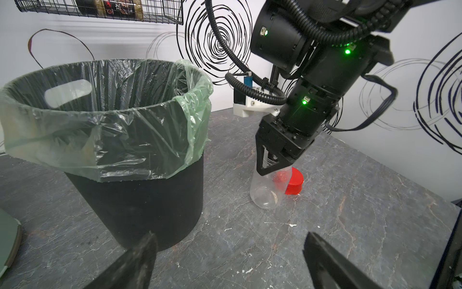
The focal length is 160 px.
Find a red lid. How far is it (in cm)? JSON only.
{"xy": [294, 188], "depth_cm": 38.8}
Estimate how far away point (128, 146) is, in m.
0.139
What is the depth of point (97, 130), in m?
0.129
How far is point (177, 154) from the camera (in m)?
0.166
